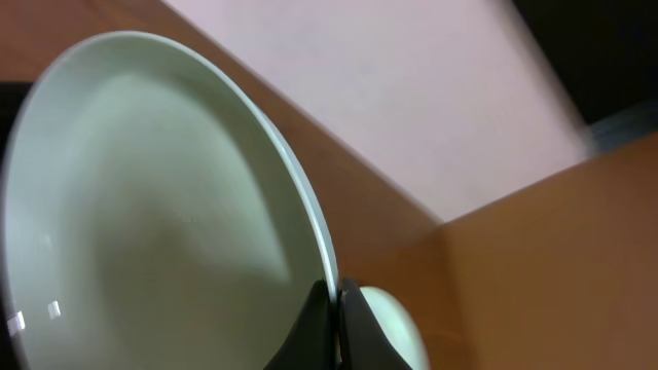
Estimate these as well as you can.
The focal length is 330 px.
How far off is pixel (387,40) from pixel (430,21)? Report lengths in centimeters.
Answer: 7.2cm
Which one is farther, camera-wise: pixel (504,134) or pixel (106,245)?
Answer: pixel (504,134)
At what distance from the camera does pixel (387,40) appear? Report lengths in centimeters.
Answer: 54.7cm
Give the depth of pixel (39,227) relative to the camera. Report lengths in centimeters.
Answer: 15.4cm
